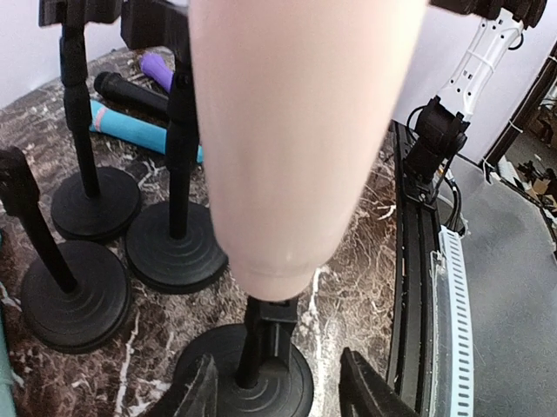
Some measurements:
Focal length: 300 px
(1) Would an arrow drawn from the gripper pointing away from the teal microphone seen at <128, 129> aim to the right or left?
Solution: right
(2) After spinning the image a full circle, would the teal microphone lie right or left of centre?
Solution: left
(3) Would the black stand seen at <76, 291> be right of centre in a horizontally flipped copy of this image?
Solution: yes
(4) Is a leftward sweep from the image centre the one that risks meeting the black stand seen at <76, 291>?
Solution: yes
